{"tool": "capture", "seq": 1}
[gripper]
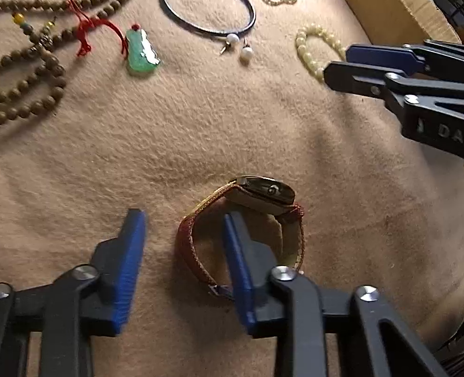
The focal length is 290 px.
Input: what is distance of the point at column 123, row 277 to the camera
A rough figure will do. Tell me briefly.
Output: Roughly 80 millimeters.
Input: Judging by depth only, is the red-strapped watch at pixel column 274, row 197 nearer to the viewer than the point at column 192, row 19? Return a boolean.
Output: True
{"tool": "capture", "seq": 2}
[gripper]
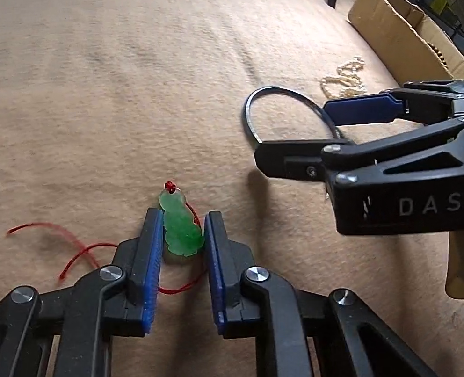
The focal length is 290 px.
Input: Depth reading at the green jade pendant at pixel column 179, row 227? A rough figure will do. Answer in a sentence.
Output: The camera is 122 millimeters from the green jade pendant at pixel column 179, row 227.
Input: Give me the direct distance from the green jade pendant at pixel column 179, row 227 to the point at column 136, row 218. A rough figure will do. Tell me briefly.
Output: Roughly 20 millimeters.
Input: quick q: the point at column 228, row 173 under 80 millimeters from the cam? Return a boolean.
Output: False
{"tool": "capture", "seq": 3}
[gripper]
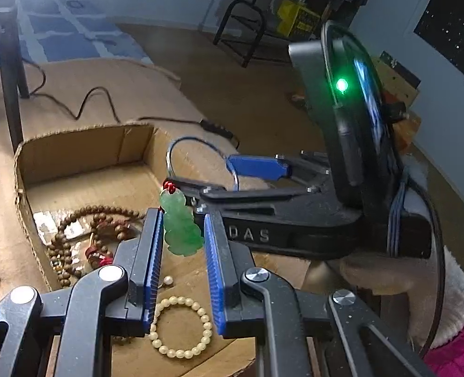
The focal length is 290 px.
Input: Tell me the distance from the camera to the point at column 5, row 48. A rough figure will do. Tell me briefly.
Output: 202 millimeters or so.
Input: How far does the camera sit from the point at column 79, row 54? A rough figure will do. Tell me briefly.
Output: It's roughly 482 millimeters from the lens.
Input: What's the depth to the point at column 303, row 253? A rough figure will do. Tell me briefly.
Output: Approximately 133 millimeters.
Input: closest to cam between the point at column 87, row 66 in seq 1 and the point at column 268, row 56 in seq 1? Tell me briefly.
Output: The point at column 87, row 66 in seq 1, it seems.
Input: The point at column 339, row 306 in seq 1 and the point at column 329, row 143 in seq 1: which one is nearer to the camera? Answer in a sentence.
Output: That would be the point at column 339, row 306 in seq 1.
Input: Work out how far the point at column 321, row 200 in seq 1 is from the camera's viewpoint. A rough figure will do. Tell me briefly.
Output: I'd say 166 millimeters.
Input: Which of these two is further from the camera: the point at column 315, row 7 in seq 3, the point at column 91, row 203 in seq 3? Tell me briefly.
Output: The point at column 315, row 7 in seq 3 is deeper.
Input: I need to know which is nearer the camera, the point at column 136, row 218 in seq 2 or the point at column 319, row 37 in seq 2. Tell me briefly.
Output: Should be the point at column 136, row 218 in seq 2.
